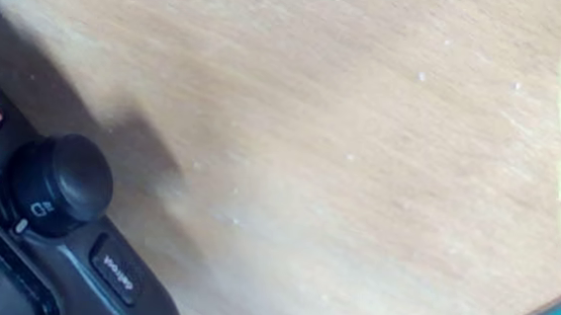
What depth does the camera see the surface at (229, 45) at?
Around 28.8 cm.
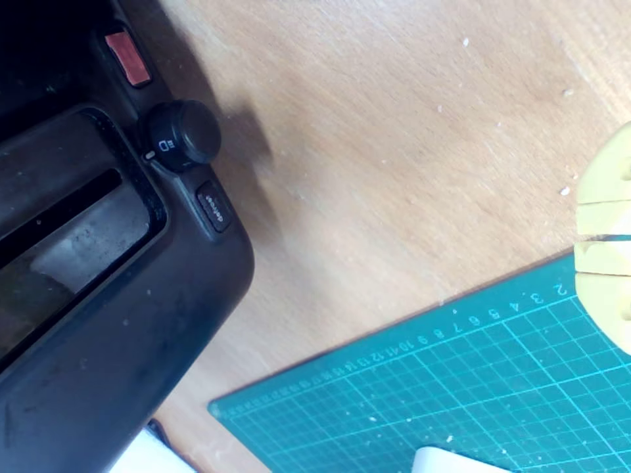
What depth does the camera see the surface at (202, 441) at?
Around 57.9 cm.
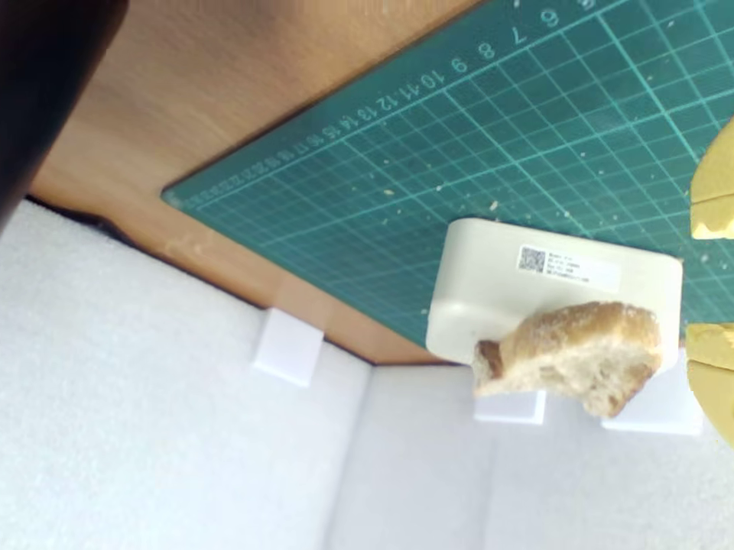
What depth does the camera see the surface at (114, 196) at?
Around 47.6 cm.
